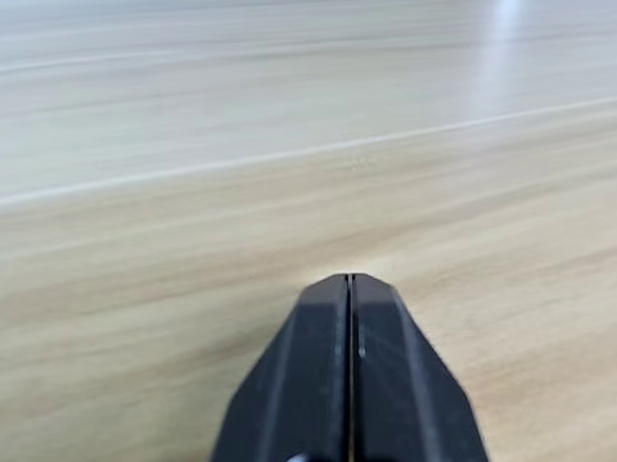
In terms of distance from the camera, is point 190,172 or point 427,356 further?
point 190,172

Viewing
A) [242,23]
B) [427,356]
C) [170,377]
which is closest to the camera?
[427,356]

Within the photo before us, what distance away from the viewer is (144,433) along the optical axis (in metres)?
0.079

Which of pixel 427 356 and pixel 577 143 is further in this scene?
pixel 577 143

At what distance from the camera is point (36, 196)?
131mm

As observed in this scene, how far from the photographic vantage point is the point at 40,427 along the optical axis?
7.9 cm

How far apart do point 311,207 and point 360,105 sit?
3.03 inches

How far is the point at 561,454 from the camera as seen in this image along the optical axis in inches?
3.15

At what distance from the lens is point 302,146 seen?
0.160 meters

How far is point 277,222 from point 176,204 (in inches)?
1.35

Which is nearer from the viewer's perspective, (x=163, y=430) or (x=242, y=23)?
(x=163, y=430)

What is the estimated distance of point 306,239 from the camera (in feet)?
0.403

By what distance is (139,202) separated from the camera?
13.1 cm

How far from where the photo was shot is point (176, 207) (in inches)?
5.12

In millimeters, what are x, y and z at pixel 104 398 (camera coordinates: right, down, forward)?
(-45, 37, 84)

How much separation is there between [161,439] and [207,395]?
1.2 cm

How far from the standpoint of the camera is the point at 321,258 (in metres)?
0.117

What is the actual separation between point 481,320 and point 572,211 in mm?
66

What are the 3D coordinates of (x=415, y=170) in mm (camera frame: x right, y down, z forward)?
(42, -23, 152)

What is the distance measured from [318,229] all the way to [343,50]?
153mm

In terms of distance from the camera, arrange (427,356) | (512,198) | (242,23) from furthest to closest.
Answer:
1. (242,23)
2. (512,198)
3. (427,356)

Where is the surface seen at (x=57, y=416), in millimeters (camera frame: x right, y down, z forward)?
(-53, 39, 81)

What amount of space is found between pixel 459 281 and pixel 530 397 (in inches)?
1.38
